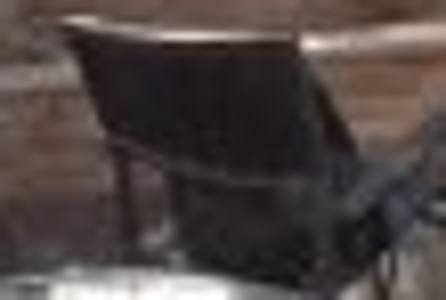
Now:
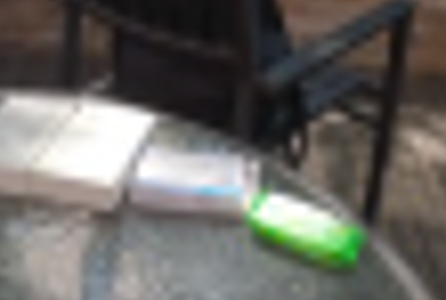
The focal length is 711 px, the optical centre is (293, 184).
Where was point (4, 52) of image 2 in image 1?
[60, 200]
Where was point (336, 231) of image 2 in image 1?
out of view
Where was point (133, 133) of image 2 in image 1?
out of view
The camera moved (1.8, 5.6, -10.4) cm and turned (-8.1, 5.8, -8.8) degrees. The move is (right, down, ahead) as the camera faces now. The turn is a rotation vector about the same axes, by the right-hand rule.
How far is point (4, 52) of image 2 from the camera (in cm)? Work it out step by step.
Match in image 1: (60, 200)
Lens distortion: too large to triangulate
Depth by eye ≈ 235.6 cm
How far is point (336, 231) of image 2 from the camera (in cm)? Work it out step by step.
Match in image 1: out of view, so can't triangulate
Depth by eye ≈ 56.9 cm
